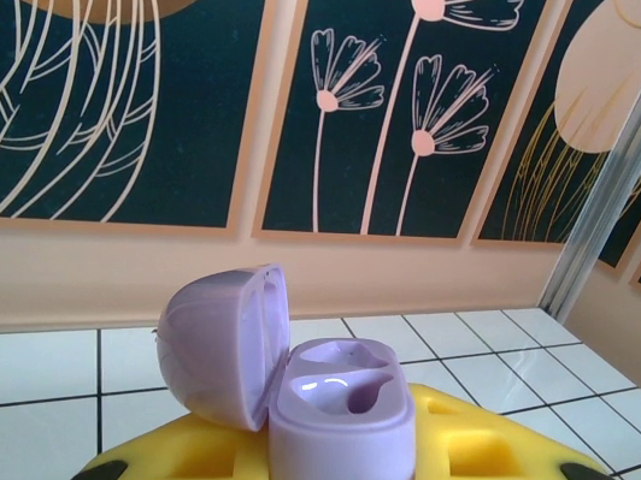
[request] Distance, pixel (170, 369) to the lilac charging case at (341, 438) in cm? Tell me briefly.
[reply] Roughly 2.6 cm.
[request] Distance, pixel (575, 413) to pixel (459, 215) in cm? Tell me briefly.
[reply] Roughly 29.9 cm.
[request] Distance, pixel (115, 12) to pixel (446, 446) in cm? Tell me briefly.
[reply] Roughly 47.2 cm.
[request] Distance, pixel (623, 446) to pixel (546, 438) in cm? Tell me briefly.
[reply] Roughly 61.3 cm.
